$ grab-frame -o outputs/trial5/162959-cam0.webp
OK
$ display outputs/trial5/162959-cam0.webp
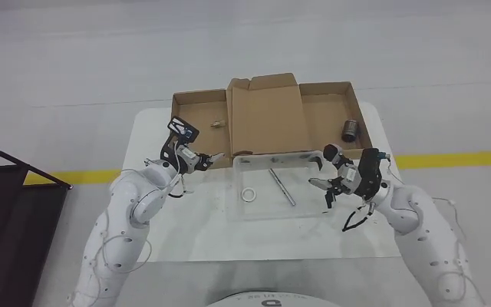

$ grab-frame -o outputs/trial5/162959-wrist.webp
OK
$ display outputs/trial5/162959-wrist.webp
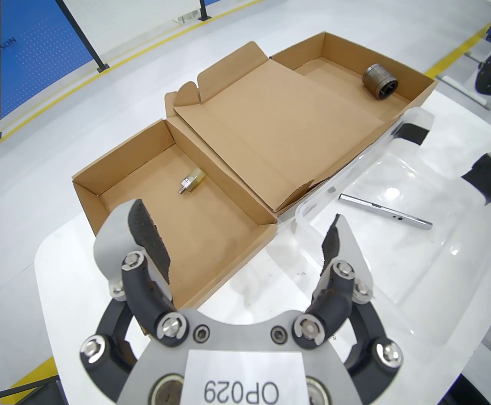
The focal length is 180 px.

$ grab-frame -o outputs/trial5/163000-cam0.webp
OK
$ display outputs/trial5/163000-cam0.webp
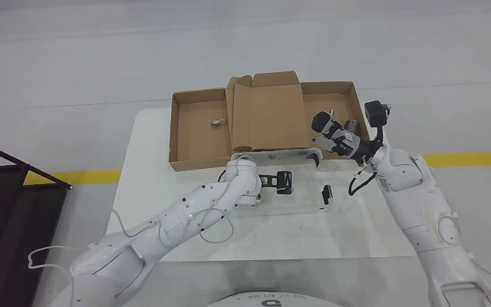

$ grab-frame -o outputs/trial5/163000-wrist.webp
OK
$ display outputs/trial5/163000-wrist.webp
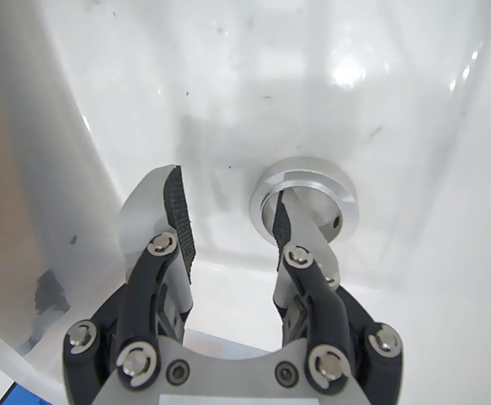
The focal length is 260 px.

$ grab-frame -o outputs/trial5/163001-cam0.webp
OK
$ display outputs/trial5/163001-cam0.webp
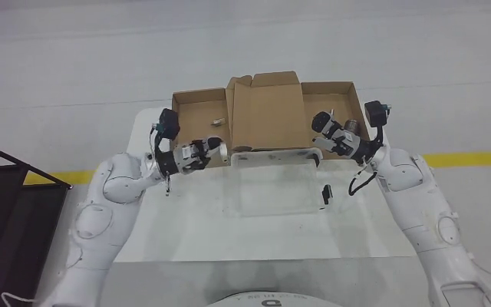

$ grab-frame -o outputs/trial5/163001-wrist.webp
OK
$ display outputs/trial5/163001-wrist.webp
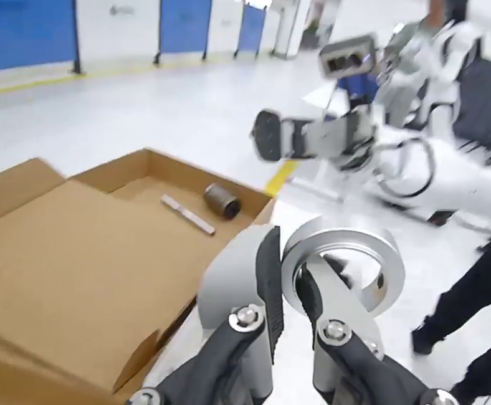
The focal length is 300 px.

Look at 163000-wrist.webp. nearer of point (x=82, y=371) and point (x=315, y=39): Point (x=82, y=371).
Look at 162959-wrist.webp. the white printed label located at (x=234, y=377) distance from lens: 1.9 in.
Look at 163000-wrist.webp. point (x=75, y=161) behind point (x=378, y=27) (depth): 1.9 in.
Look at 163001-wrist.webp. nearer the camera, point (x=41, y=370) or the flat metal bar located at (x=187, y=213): Point (x=41, y=370).
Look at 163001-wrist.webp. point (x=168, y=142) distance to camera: 102.9 in.
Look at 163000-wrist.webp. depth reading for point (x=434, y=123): 3.9 in.
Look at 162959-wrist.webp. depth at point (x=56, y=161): 57.1 in.
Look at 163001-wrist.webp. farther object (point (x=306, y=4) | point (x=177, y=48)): Point (x=306, y=4).
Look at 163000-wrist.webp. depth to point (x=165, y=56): 4.1 in.
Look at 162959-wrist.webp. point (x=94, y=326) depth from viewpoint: 11.0 in.
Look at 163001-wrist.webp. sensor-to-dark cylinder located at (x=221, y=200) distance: 25.3 in.
